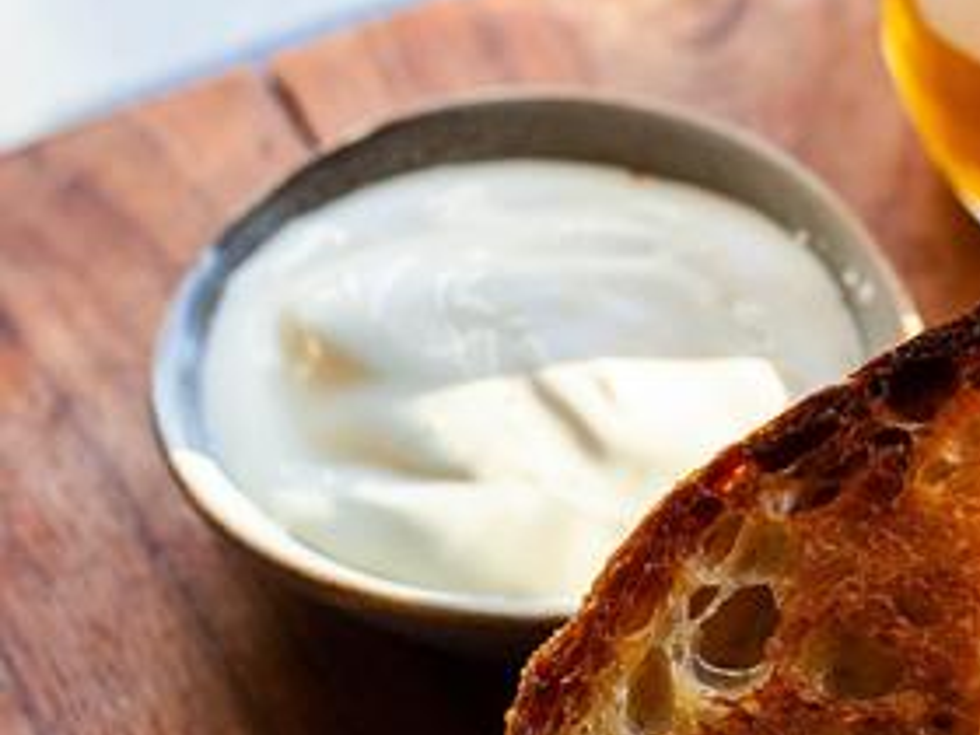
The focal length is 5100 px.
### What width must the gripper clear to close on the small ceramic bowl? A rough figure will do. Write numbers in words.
Seventy-six millimetres

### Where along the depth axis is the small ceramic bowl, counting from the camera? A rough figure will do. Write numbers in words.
Five hundred seventy-nine millimetres

